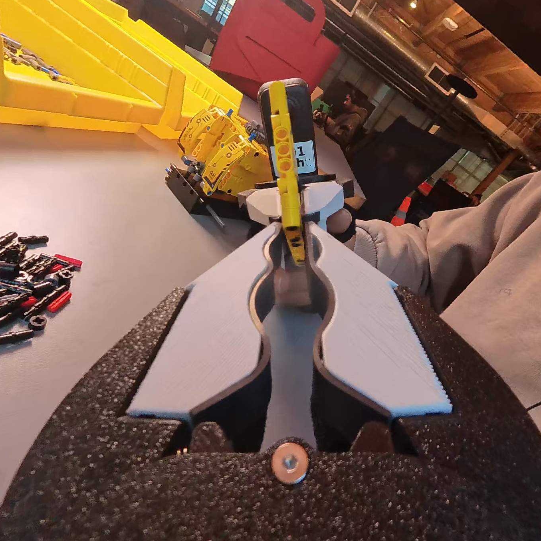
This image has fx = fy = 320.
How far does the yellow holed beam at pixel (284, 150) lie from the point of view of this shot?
approximately 134 mm
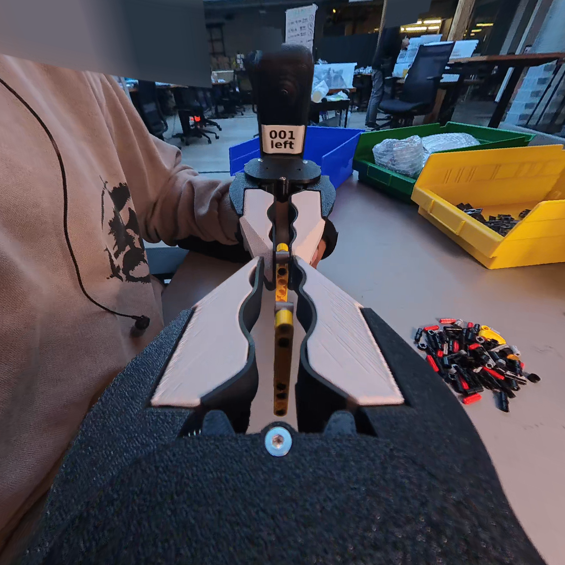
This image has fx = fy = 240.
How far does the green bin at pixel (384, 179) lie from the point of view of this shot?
approximately 529 mm
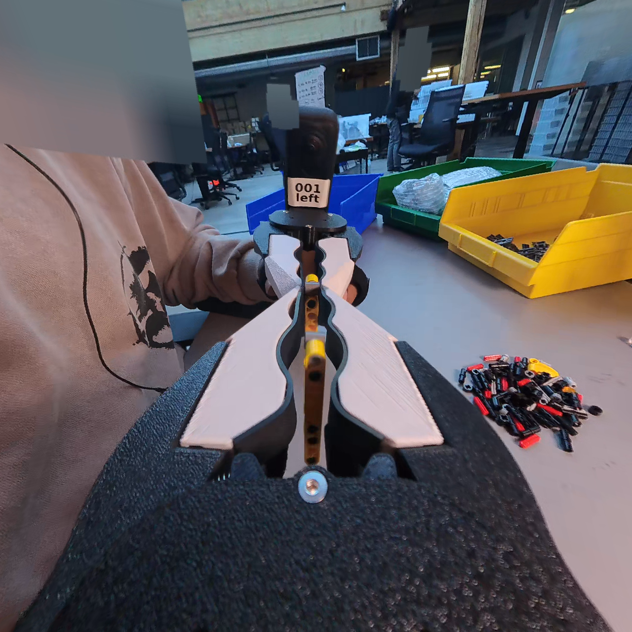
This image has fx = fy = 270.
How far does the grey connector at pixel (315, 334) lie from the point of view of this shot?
approximately 114 mm
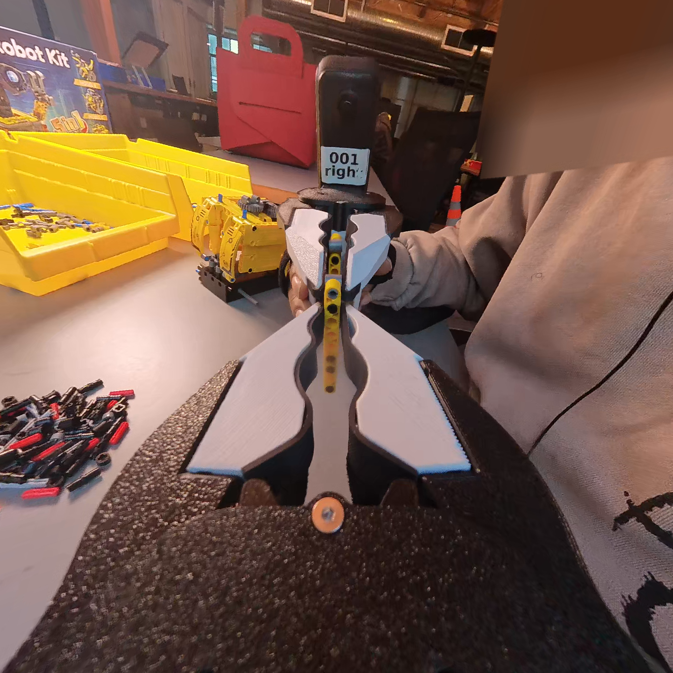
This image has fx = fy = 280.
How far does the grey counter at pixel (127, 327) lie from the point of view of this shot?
approximately 288 mm
